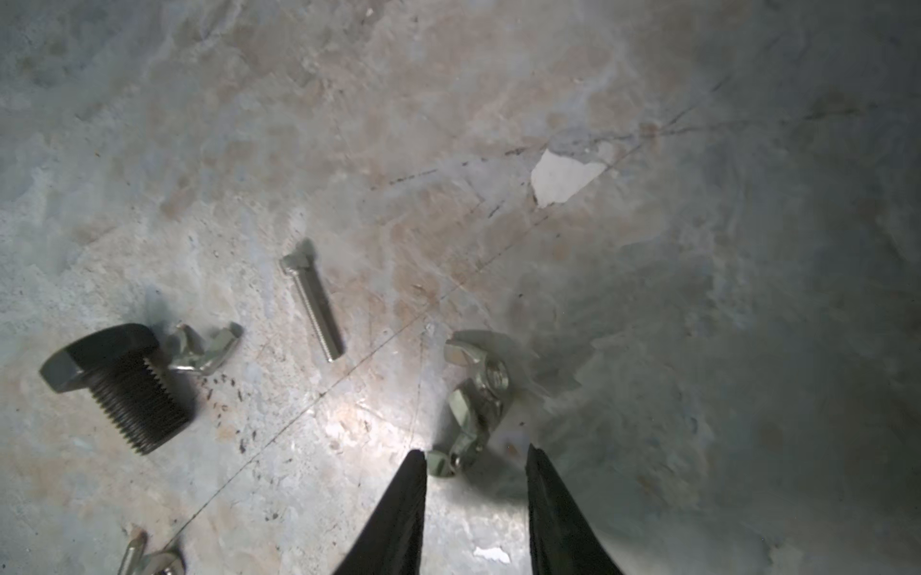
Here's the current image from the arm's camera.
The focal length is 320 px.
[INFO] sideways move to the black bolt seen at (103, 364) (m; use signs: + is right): -0.121
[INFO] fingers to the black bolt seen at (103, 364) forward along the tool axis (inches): 0.8
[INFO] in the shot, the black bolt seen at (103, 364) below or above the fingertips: above
